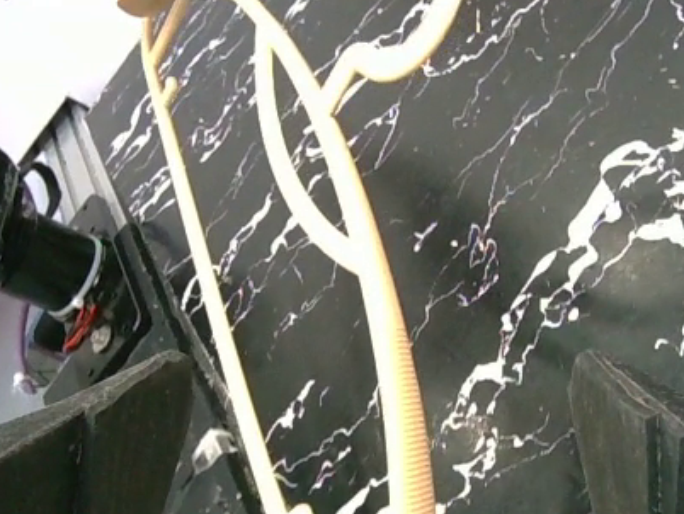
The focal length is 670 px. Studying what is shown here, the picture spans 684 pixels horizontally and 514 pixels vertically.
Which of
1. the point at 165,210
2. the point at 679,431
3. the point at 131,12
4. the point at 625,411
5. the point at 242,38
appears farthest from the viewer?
the point at 242,38

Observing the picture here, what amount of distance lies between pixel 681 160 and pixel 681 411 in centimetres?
17.1

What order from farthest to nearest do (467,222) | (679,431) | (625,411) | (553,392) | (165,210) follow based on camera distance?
1. (165,210)
2. (467,222)
3. (553,392)
4. (625,411)
5. (679,431)

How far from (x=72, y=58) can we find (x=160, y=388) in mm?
695

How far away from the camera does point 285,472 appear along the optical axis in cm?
30.9

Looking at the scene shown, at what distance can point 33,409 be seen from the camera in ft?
1.685

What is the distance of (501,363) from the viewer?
255 millimetres

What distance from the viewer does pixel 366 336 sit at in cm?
31.1

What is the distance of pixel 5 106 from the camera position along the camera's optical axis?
74.0 centimetres

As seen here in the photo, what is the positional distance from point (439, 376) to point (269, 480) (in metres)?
0.080

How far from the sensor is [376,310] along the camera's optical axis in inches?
8.47

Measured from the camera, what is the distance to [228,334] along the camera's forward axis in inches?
12.29

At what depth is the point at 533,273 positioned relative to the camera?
0.862 ft

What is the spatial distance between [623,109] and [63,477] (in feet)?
0.813

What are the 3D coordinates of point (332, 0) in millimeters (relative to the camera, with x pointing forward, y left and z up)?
(472, 6, 176)

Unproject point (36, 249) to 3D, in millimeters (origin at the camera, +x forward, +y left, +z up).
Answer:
(477, 205, 4)

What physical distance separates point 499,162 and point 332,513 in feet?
0.559

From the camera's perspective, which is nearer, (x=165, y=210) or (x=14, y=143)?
(x=165, y=210)

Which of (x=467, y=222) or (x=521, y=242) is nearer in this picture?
(x=521, y=242)

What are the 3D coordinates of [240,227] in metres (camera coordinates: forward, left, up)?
(0.426, 0.062, 0.018)

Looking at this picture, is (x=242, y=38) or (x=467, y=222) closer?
(x=467, y=222)

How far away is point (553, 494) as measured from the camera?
0.218 metres

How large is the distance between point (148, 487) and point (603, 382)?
0.286 feet
